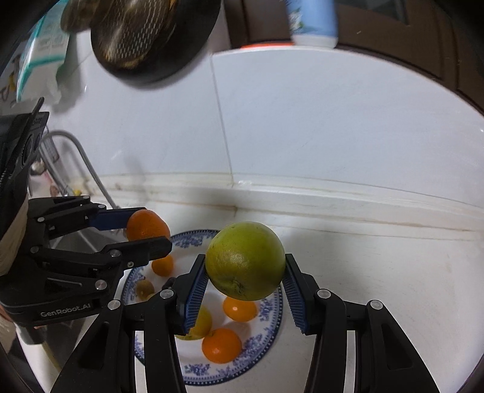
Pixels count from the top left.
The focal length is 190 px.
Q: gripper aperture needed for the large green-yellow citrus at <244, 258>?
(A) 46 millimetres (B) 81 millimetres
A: (A)
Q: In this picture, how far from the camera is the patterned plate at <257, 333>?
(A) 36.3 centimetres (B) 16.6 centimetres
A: (B)
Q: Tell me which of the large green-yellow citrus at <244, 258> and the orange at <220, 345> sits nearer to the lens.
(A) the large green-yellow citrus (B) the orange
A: (A)
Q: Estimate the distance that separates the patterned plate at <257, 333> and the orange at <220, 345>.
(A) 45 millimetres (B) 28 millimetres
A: (A)
